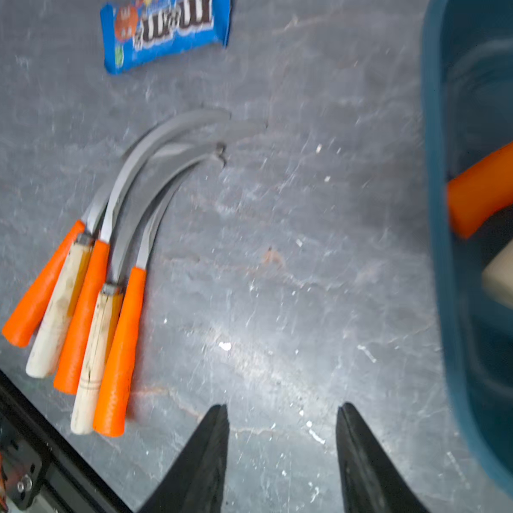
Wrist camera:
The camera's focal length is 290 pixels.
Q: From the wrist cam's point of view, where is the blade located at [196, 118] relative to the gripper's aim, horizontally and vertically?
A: left 77 millimeters, up 76 millimeters
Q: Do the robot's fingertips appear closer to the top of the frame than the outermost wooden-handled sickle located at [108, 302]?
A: no
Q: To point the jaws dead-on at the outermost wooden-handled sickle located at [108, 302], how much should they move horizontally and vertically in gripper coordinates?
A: left 163 millimeters, down 67 millimeters
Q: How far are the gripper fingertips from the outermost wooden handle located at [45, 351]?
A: 295 millimeters
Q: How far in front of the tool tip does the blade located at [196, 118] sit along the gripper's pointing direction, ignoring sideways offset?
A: 213 millimeters
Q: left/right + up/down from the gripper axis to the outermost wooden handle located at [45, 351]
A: left 230 millimeters, down 114 millimeters
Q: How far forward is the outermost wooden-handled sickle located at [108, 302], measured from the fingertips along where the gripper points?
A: 158 millimeters
